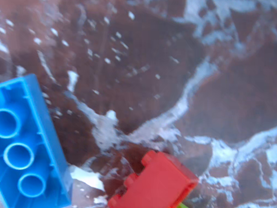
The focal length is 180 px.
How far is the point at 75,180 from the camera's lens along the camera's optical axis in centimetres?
11.0

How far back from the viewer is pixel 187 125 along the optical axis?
124mm

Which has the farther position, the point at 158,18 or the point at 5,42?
the point at 158,18

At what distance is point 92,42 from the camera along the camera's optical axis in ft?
0.315

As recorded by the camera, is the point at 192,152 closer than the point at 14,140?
No

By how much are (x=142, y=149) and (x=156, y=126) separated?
0.016 m

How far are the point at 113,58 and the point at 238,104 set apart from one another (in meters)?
0.083

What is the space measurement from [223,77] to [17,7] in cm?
11.8

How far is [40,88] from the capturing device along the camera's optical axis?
93 mm

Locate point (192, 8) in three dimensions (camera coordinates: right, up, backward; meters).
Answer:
(0.026, 0.046, -0.108)

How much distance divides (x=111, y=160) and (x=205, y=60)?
0.078 metres

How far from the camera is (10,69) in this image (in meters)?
0.086

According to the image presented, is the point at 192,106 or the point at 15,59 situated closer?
the point at 15,59

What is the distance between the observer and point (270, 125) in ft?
0.462

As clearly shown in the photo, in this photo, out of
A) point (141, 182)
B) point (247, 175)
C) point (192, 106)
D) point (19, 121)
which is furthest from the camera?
point (247, 175)

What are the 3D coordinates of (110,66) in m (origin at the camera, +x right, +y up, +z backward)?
(-0.016, 0.019, -0.101)

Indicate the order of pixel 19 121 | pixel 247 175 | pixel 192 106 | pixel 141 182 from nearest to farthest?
pixel 19 121 < pixel 141 182 < pixel 192 106 < pixel 247 175

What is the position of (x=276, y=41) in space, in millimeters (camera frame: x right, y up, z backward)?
(76, 32, -127)

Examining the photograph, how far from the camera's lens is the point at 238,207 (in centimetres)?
15.2

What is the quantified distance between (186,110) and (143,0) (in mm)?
63

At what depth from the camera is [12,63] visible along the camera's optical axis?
86 mm

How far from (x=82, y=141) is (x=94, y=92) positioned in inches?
1.14

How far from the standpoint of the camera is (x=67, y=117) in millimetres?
100
